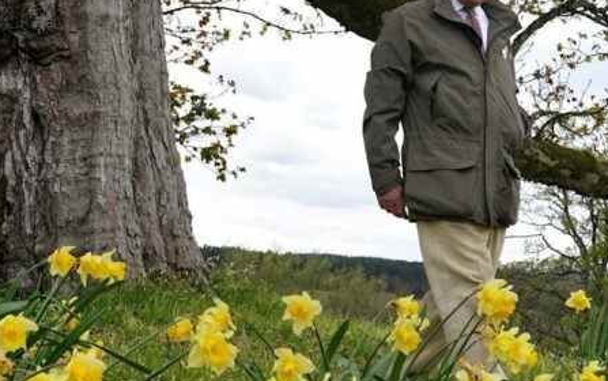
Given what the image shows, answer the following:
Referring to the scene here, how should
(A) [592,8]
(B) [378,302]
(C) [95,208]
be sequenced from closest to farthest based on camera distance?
(C) [95,208]
(A) [592,8]
(B) [378,302]

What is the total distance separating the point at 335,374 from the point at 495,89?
183 centimetres

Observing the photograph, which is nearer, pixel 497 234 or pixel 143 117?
pixel 497 234

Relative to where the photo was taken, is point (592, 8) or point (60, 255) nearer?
point (60, 255)

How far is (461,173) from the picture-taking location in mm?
4441

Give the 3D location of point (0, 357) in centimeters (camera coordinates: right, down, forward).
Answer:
(-62, 34, 219)

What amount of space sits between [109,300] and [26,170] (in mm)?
1135

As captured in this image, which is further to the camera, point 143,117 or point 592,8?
point 592,8

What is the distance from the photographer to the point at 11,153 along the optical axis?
20.4 ft

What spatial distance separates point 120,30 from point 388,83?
2597 millimetres

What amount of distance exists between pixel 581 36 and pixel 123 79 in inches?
280

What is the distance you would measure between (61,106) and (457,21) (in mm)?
2726

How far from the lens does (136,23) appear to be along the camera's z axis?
6889 millimetres

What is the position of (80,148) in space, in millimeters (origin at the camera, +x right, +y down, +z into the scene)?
(-1314, -244, 6297)

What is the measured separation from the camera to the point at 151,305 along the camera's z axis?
598 cm

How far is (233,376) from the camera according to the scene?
4.56 metres

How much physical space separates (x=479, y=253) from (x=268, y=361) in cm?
126

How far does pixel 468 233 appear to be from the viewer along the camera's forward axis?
4492 mm

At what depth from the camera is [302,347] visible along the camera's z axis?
231 inches

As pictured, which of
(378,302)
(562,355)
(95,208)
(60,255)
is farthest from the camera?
(378,302)

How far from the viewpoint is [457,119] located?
448 cm

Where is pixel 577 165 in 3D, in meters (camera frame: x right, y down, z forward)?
(2.70, -0.25, 10.79)

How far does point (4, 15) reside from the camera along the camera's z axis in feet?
20.6
